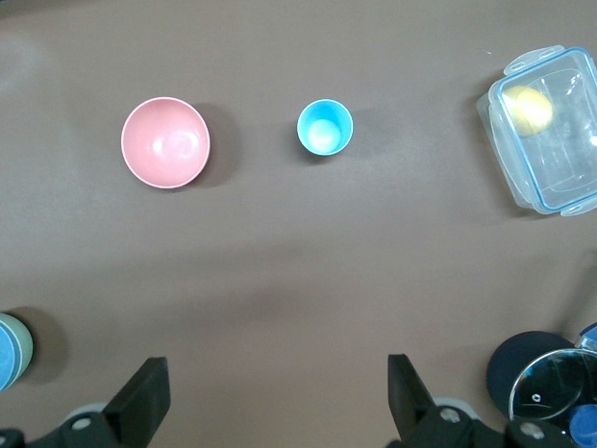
Q: I want to know how far the surface at <184, 25> is from the camera.
A: Approximately 23.1 inches.
Q: Find the depth of the surface at <446, 142>.
A: Approximately 22.7 inches.
Q: Is the surface at <303, 291> at less than 10 inches from the camera?
A: No.
